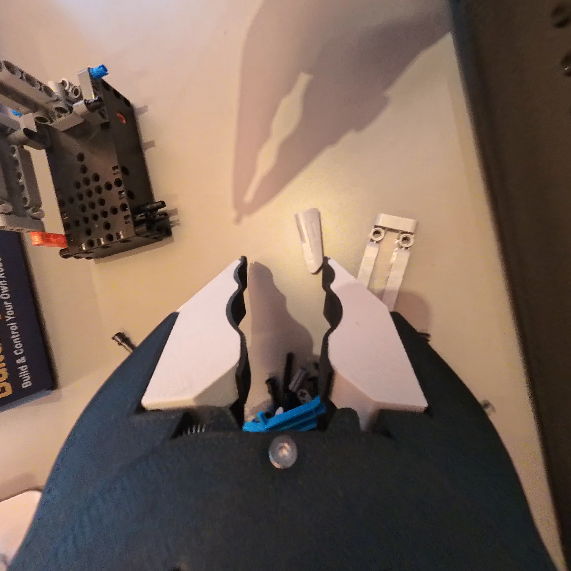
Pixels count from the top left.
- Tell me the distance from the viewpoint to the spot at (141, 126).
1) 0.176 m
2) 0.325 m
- 1
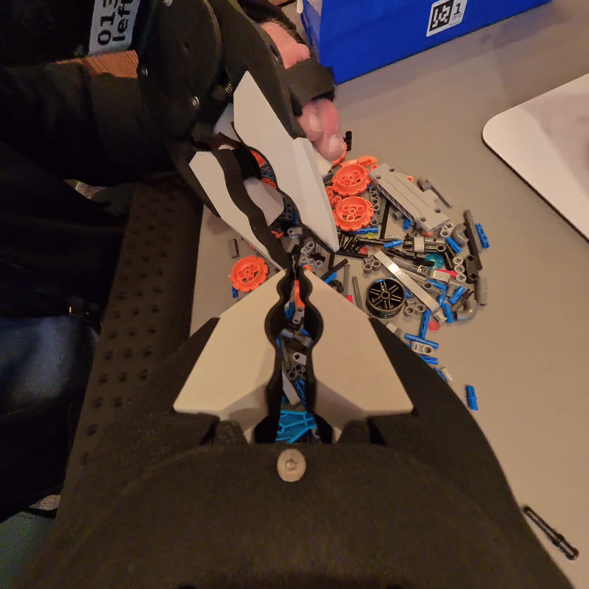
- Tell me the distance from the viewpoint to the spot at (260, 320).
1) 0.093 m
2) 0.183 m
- 1
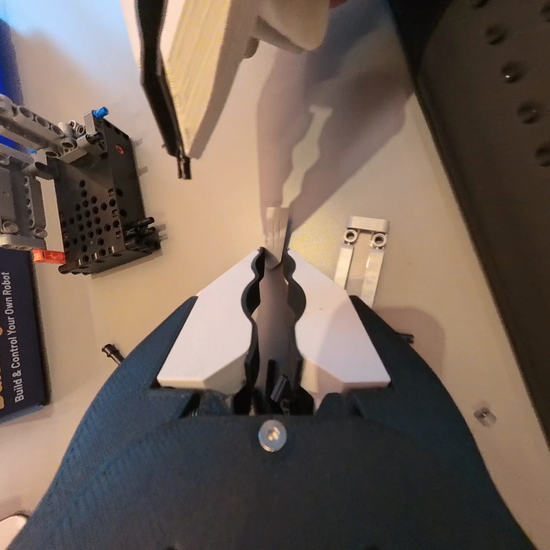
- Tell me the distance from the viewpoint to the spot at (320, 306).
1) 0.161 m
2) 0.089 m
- 2
